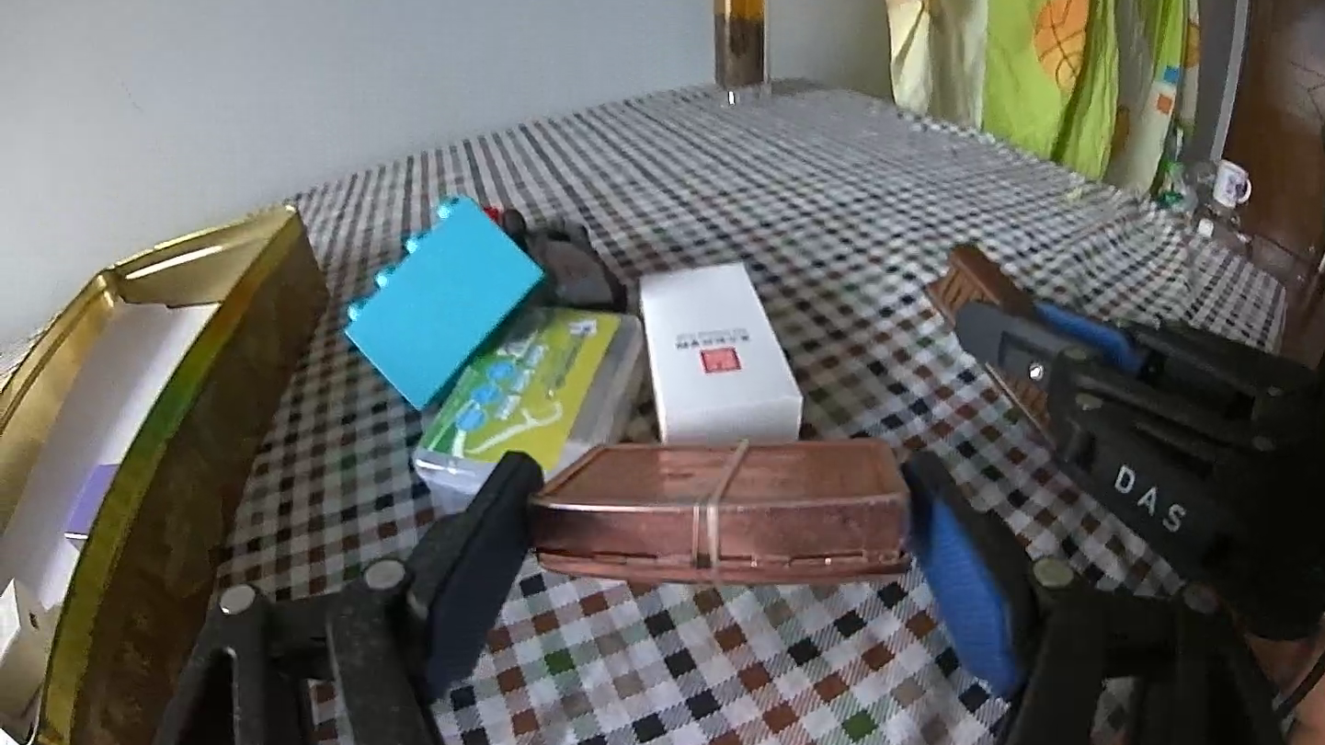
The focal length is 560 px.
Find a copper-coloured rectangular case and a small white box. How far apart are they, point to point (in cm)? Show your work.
Copper-coloured rectangular case: pixel (789, 510), depth ≈ 9.2 cm
Small white box: pixel (723, 378), depth ≈ 16.1 cm
Difference across the image ≈ 1.9 cm
Depth difference = 16.1 - 9.2 = 6.9 cm
Straight-line distance = √(difference across the image² + depth difference²) = √(1.9² + 6.9²) = 7.2 cm
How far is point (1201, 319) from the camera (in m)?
0.223
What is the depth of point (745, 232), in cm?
29.6
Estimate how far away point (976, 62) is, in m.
0.655
